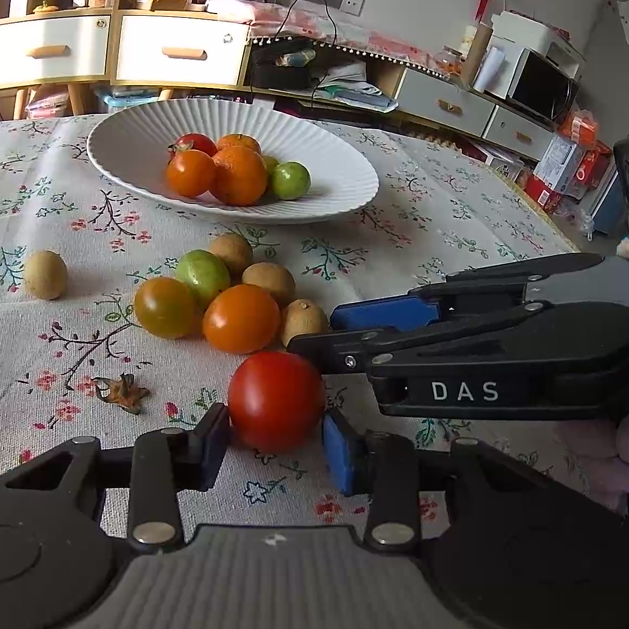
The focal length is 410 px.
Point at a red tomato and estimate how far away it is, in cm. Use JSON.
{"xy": [276, 401], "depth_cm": 13.6}
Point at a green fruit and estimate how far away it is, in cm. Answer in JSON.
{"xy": [202, 275], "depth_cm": 19.5}
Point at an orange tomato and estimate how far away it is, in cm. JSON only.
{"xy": [241, 317], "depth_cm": 17.9}
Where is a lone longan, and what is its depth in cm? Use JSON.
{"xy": [45, 275], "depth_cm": 17.8}
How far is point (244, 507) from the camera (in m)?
0.141
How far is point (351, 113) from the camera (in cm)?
122.2
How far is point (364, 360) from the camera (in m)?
0.146
